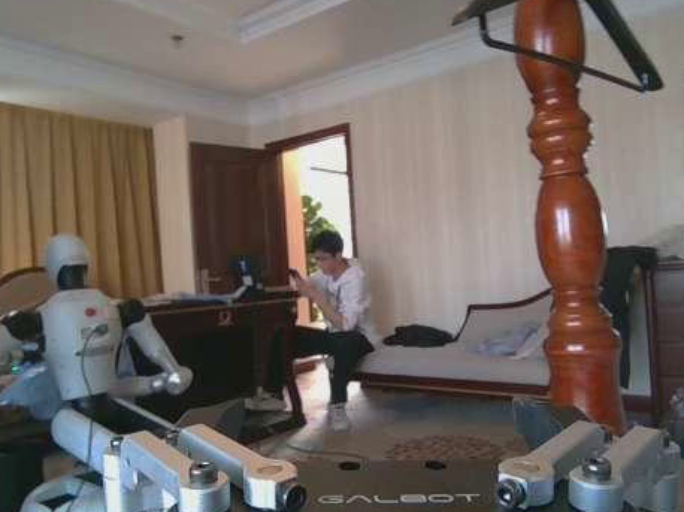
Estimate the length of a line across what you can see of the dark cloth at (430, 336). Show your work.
Actual size ≈ 41.8 cm
Endpoints: (394, 334), (453, 338)
Apparent size = √((453 − 394)² + (338 − 334)²) = 59 px
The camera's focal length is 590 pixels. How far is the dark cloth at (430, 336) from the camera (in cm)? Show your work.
Depth = focal length × actual size ÷ apparent size = 590 × 41.8 ÷ 59 = 418.0 cm
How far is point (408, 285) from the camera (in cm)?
436.3
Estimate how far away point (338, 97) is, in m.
4.713
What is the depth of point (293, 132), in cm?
501.7
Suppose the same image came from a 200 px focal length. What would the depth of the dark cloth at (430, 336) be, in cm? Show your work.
Depth = focal length × actual size ÷ apparent size = 200 × 41.8 ÷ 59 = 141.7 cm
